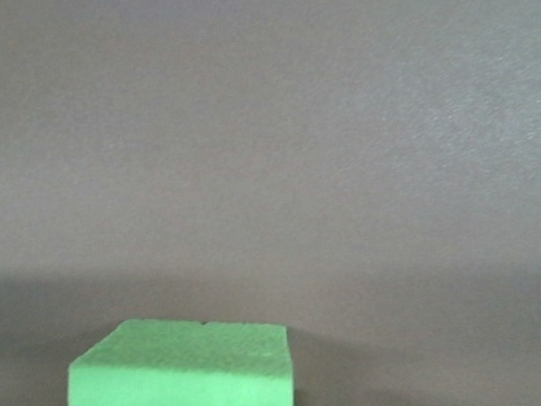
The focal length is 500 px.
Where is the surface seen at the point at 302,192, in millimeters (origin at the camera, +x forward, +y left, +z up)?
(182, -11, 4)

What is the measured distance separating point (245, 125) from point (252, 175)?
0.060 feet

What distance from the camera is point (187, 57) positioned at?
0.183 m

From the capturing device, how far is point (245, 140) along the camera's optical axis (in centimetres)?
18.2

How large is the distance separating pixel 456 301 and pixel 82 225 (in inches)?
5.48

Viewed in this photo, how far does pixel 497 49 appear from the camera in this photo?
182mm

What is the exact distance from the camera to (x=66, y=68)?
0.183m

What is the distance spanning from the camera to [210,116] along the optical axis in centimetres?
18.3

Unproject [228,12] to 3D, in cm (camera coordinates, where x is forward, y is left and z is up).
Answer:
(18.3, 1.5, 6.8)

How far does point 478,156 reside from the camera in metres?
0.182

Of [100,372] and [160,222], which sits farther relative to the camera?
[160,222]

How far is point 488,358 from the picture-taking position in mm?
181

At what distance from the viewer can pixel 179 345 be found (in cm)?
14.6

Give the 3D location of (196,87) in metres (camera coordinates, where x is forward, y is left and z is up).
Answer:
(0.183, 0.027, 0.041)

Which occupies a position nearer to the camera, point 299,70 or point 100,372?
point 100,372

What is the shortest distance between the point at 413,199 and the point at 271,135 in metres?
0.055

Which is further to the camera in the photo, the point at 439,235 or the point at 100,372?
the point at 439,235

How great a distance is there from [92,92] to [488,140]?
142mm

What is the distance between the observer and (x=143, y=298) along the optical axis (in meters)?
0.182

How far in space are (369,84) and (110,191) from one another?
0.329ft

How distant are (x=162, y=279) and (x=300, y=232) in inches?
2.10
